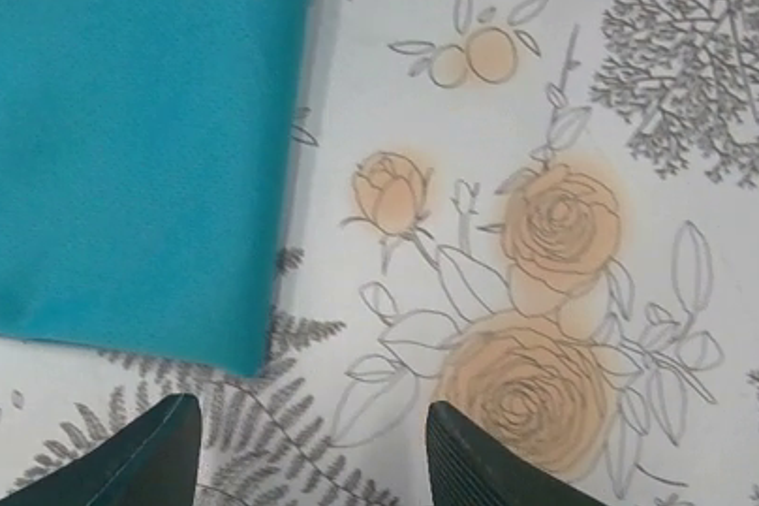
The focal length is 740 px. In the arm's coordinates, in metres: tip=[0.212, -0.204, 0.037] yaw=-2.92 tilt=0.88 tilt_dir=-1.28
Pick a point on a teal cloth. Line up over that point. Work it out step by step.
Teal cloth: at (14, 81)
Going straight down, the gripper lands at: (317, 401)
Gap right in the image ≈ -0.073 m
Gap up in the image ≈ 0.075 m
Image right, in the arm's axes = (cos(yaw), sin(yaw)) = (cos(-2.92), sin(-2.92)) = (-0.976, -0.220)
Image up, in the arm's axes = (-sin(yaw), cos(yaw)) = (0.220, -0.976)
Move = gap right × image right + gap up × image up = -0.073 × (-0.976, -0.220) + 0.075 × (0.220, -0.976) = (0.088, -0.057) m
New position = tip + move = (0.212, -0.204) + (0.088, -0.057) = (0.300, -0.261) m
Length of the move = √(0.088² + (-0.057)²) = 0.105 m
Lined up already (within 0.02 m)? 0.105 ≥ 0.02, so no
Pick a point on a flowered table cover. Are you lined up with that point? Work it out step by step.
Flowered table cover: at (611, 128)
Going straight down, the gripper lands at: (317, 401)
Gap right in the image ≈ 0.066 m
Gap up in the image ≈ 0.063 m
Image right, in the arm's axes = (cos(yaw), sin(yaw)) = (cos(-2.92), sin(-2.92)) = (-0.976, -0.220)
Image up, in the arm's axes = (-sin(yaw), cos(yaw)) = (0.220, -0.976)
Move = gap right × image right + gap up × image up = 0.066 × (-0.976, -0.220) + 0.063 × (0.220, -0.976) = (-0.051, -0.076) m
New position = tip + move = (0.212, -0.204) + (-0.051, -0.076) = (0.161, -0.280) m
Length of the move = √((-0.051)² + (-0.076)²) = 0.092 m
Lined up (within 0.02 m)? 0.092 ≥ 0.02, so no
